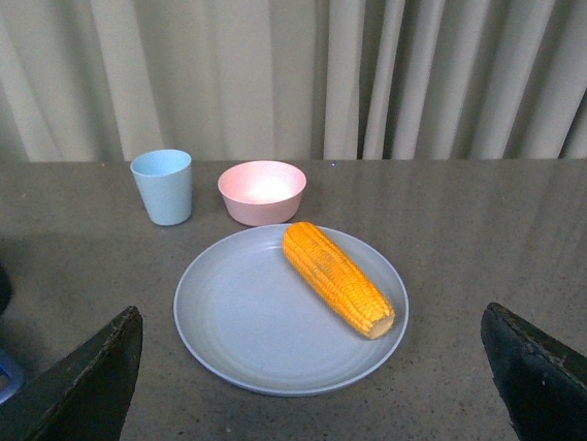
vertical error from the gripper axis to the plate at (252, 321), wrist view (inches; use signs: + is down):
+8.5
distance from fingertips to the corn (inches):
12.3
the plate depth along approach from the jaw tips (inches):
8.9
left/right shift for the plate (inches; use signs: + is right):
-1.3
